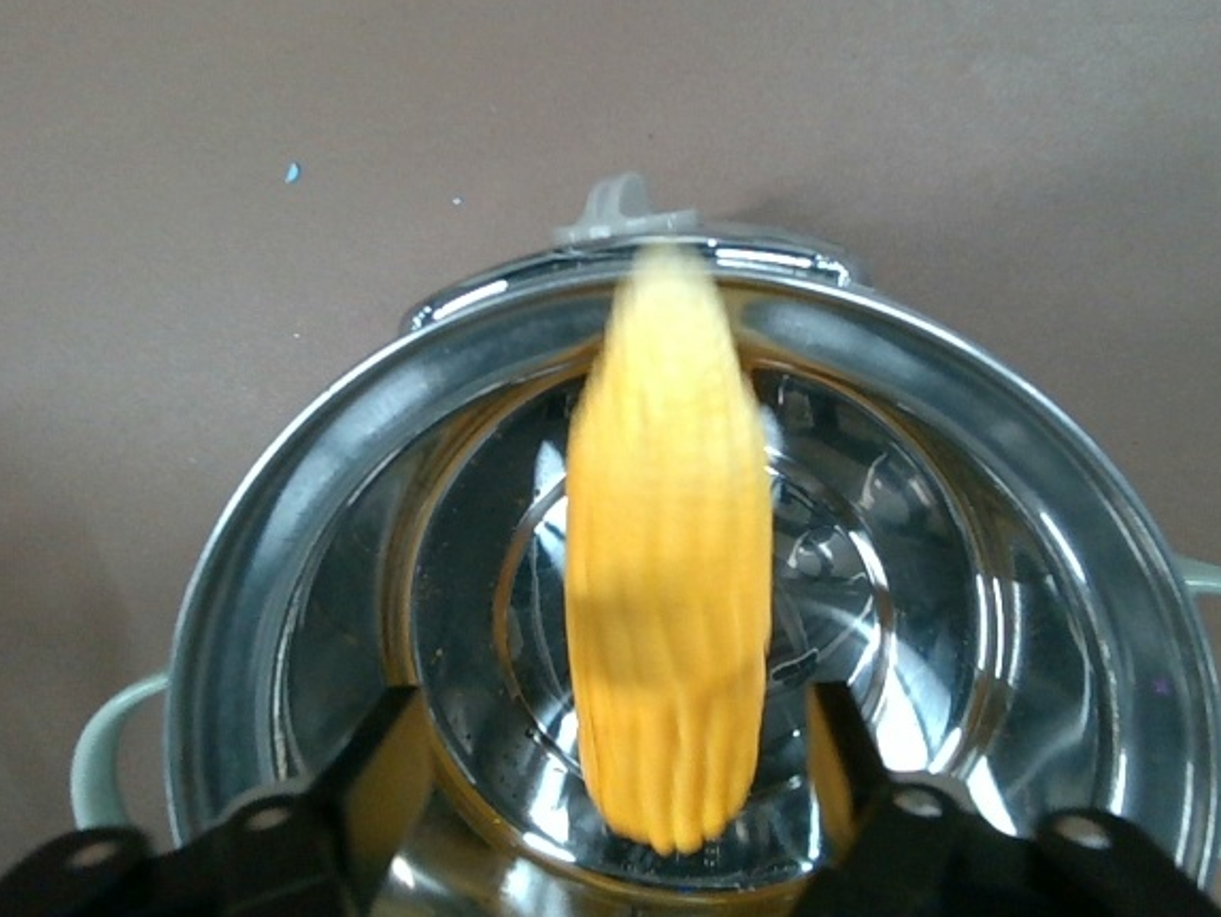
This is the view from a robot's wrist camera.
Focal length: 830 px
[request] What does the corn measure across in cm? Return JSON.
[reply] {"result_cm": 4.6}
